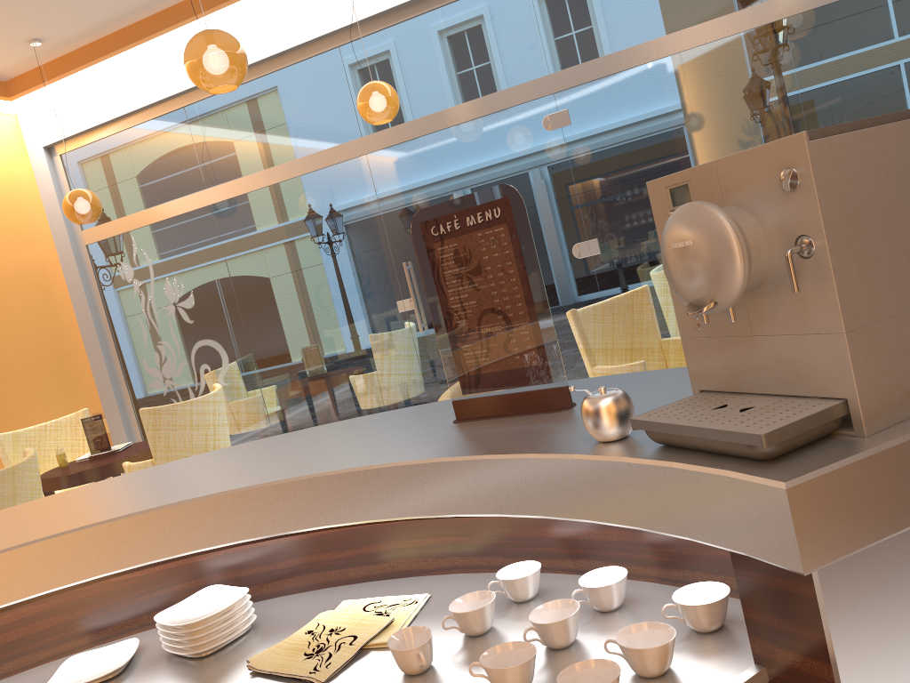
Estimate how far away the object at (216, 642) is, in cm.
149.6
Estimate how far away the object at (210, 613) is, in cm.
149.3
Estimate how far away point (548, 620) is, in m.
1.127
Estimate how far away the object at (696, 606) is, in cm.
109.8
